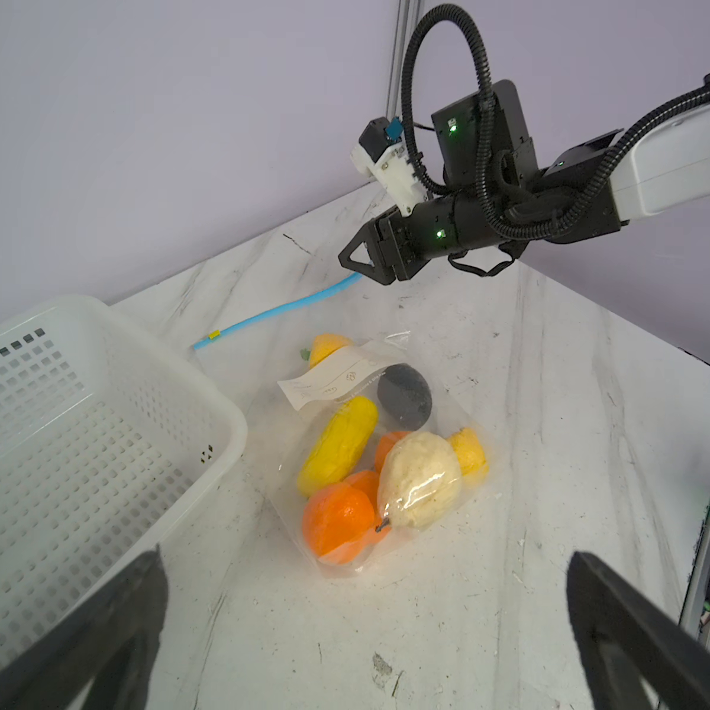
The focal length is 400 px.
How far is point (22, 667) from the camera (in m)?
0.063
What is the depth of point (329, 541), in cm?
33.1
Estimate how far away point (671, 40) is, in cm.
51.1
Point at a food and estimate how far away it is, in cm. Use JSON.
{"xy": [339, 447], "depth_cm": 39.9}
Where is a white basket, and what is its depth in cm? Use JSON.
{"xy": [23, 462], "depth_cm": 39.4}
